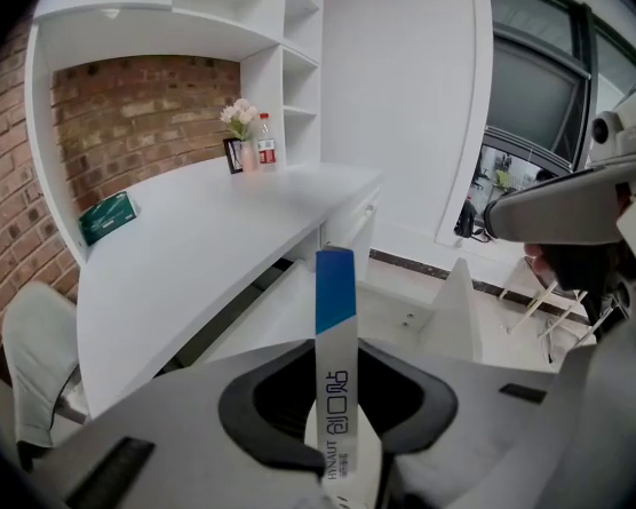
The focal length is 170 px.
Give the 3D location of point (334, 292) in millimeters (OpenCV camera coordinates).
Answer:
(9, 21, 95)

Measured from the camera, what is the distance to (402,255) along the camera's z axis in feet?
4.127

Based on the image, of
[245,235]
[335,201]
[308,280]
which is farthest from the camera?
[308,280]

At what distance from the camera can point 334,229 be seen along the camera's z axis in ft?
1.244

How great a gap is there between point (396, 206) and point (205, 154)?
1139 millimetres

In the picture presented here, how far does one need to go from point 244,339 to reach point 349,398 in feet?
0.839

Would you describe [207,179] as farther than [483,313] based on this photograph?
No

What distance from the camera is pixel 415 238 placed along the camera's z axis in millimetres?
1127

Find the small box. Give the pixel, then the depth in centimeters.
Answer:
(335, 336), 8.9 centimeters

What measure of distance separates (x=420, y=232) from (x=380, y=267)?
0.419 meters

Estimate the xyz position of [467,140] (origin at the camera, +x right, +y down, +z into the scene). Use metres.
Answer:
(0.821, -0.643, 0.643)

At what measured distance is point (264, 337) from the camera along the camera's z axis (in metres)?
0.323

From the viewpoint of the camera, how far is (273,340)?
319 millimetres

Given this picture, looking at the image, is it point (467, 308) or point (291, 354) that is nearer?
point (291, 354)

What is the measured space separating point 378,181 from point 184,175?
0.758 m

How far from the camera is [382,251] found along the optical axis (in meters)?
1.326

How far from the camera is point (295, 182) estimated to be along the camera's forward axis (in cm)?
50.8

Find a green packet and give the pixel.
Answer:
(109,216)

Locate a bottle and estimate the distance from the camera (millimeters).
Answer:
[268,141], 582 millimeters

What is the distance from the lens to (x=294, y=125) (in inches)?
31.82

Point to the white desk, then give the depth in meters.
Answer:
(196, 255), 0.216 meters
